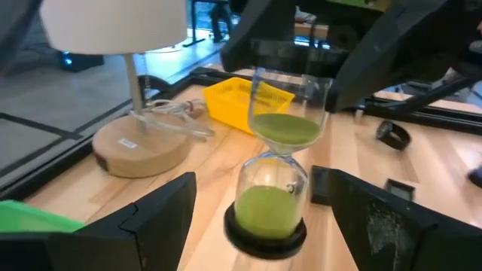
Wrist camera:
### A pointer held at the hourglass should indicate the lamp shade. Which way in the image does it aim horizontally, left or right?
Left

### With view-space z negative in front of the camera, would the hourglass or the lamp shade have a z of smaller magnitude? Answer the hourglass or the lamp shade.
The hourglass

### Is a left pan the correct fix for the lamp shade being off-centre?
Yes

